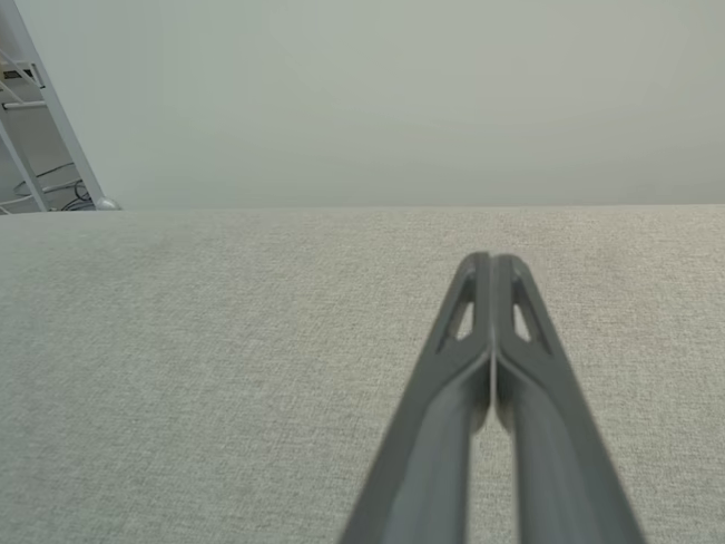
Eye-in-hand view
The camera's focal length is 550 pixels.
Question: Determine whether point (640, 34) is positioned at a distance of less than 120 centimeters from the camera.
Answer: yep

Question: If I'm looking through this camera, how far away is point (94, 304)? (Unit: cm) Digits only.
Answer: 42.3

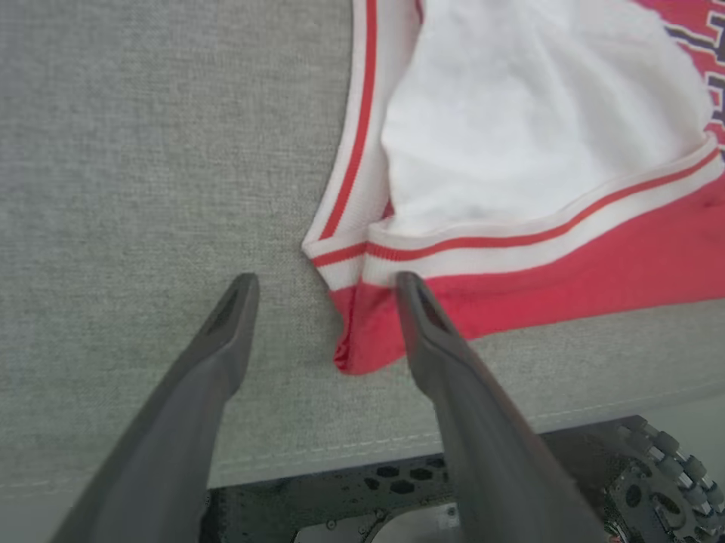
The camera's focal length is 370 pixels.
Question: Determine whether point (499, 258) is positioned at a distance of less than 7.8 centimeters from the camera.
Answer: nope

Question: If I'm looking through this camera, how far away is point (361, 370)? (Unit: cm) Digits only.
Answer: 12.5

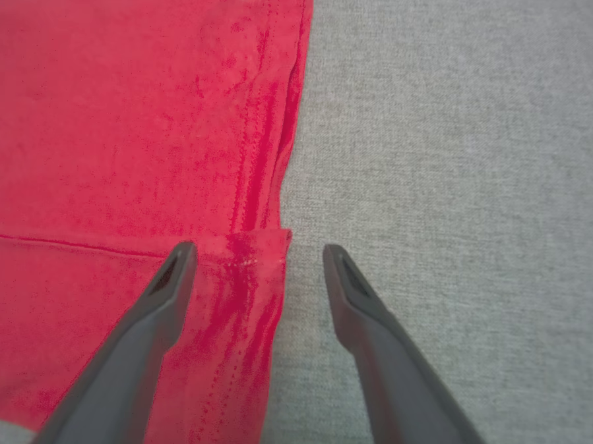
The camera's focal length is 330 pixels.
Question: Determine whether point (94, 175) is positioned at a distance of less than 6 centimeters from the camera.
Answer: nope

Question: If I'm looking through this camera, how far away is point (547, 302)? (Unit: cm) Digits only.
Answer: 12.4

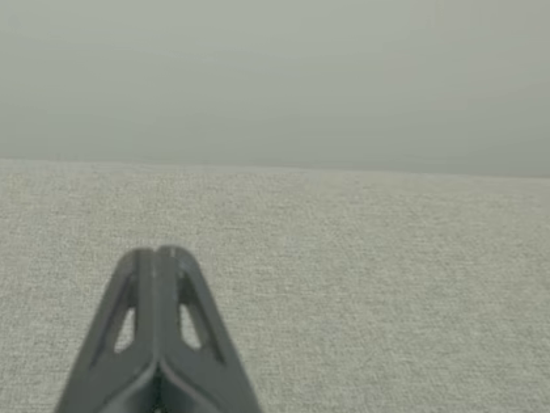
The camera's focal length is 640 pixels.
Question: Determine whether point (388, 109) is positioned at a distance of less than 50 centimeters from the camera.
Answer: nope

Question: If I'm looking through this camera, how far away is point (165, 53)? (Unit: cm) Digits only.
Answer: 64.6

